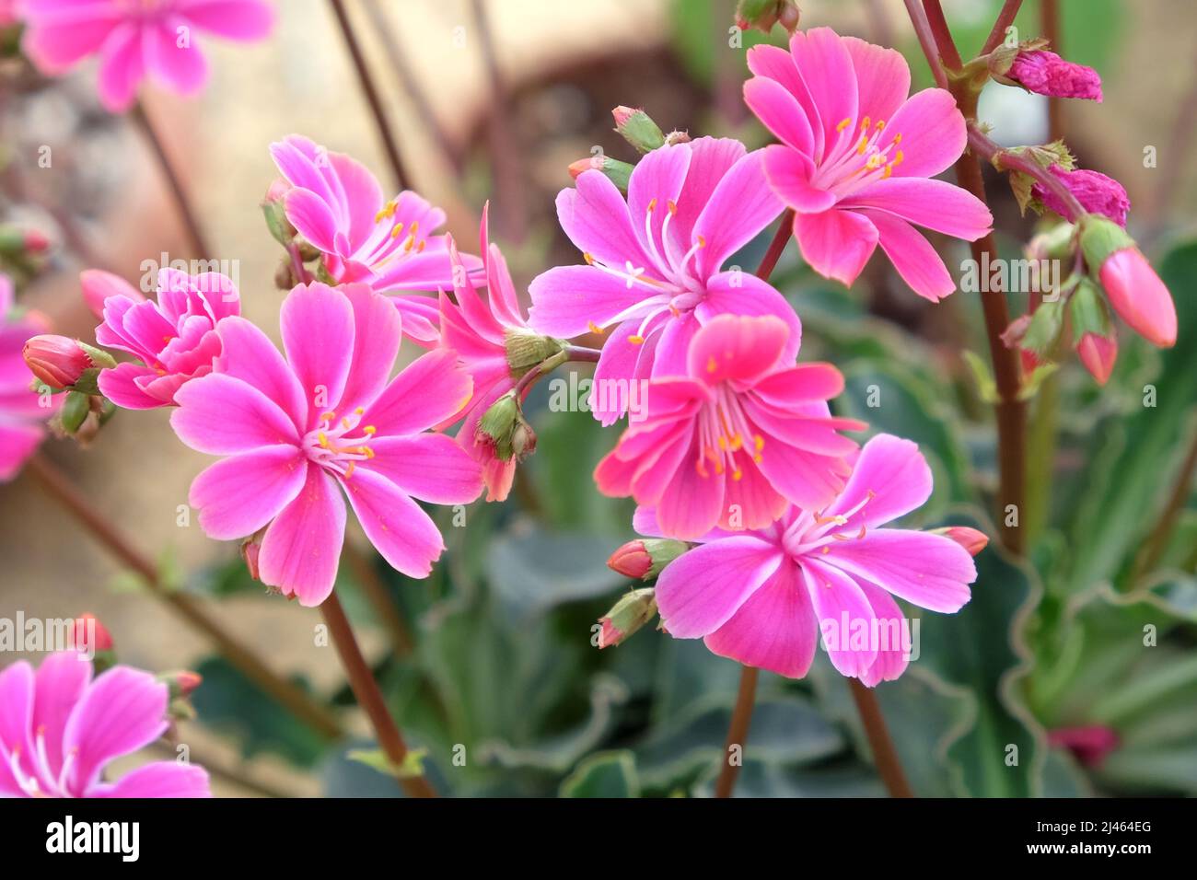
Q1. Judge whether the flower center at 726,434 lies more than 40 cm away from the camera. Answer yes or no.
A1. No

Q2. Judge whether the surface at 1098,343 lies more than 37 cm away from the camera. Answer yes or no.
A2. No

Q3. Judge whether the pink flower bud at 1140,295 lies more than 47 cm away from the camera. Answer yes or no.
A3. No

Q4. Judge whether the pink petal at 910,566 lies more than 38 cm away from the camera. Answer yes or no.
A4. No

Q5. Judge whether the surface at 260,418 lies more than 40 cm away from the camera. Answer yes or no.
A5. No

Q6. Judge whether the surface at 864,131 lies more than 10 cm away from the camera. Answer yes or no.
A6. Yes

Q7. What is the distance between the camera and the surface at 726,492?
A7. The camera is 18.6 cm from the surface at 726,492.

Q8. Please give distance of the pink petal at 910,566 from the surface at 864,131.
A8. ~4.9 cm

